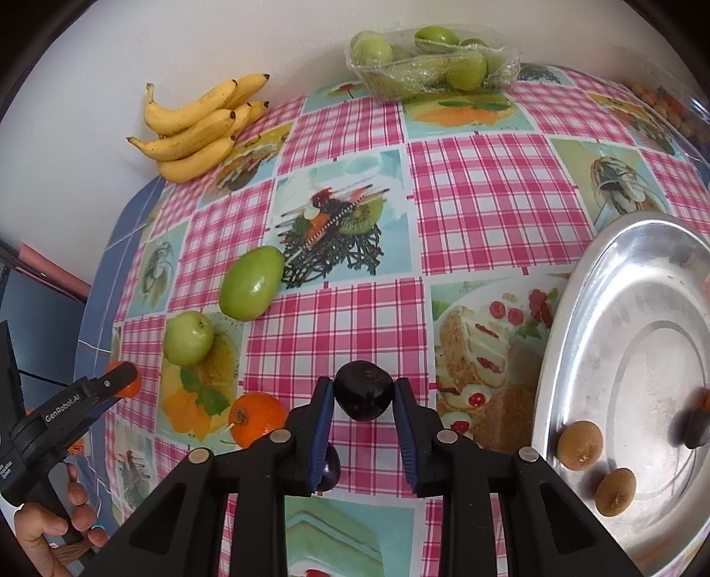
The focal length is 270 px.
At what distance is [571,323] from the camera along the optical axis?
0.304 feet

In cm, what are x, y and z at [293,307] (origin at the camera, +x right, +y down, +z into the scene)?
(-4.5, -0.3, 17.9)

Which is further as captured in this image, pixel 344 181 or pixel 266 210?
pixel 266 210

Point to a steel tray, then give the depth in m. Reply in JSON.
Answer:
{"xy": [577, 337], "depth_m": 0.106}

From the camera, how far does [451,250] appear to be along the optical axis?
155 millimetres

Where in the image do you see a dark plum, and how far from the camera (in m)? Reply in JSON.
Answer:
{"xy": [363, 395], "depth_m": 0.112}

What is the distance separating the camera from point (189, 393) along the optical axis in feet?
0.62

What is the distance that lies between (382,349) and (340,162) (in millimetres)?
164

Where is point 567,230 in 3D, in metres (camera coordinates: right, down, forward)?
(0.134, -0.053, 0.133)

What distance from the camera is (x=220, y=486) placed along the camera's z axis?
0.06 meters

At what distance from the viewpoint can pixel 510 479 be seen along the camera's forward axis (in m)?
0.06

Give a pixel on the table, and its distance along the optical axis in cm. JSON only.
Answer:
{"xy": [488, 204], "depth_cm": 15.5}

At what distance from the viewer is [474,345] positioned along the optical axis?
0.442ft

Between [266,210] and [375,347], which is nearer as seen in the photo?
[375,347]

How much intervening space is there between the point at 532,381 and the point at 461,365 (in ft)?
0.13

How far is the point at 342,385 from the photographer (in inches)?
4.60

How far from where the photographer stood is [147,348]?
22.9 centimetres

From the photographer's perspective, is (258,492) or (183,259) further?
(183,259)

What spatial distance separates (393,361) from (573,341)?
97mm
